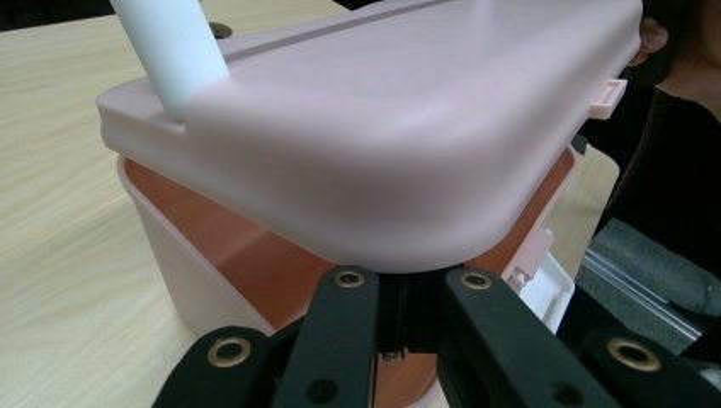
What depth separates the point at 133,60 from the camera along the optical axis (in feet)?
1.349

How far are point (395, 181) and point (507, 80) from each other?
0.040 meters

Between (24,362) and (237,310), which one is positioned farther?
(24,362)

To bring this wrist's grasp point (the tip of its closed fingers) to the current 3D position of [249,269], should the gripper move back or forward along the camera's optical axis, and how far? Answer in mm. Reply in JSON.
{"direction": "forward", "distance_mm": 153}

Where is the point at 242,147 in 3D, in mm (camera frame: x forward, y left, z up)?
(82, 26, 13)

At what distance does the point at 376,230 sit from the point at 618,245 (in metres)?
1.523

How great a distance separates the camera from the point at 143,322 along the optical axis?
0.232 metres

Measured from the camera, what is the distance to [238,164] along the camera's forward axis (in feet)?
0.277

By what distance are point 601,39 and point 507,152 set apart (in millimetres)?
83

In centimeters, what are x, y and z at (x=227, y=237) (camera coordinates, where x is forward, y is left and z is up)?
(26.5, 9.6, -2.4)

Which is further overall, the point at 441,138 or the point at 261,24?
the point at 261,24

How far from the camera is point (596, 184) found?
43.8cm

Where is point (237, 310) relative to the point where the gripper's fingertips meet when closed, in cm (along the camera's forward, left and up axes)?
(1.1, 5.1, -2.8)

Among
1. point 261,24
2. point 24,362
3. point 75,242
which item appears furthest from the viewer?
point 261,24

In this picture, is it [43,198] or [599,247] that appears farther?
[599,247]

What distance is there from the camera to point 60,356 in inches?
8.27

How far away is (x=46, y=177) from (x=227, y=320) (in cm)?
24.1

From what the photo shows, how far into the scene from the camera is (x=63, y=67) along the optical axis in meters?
0.377

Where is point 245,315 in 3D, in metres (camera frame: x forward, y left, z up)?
(0.118, 0.037, -0.036)

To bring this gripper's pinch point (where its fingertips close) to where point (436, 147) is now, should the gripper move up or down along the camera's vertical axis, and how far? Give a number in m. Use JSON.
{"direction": "up", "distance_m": 0.018}

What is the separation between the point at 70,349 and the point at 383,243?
0.236 metres

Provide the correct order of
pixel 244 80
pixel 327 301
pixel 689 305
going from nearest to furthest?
pixel 327 301, pixel 244 80, pixel 689 305

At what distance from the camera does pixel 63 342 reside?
0.215m

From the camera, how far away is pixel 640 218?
1238mm

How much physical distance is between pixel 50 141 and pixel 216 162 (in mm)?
319

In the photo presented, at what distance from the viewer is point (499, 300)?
0.067m

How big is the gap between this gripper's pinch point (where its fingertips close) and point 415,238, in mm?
41
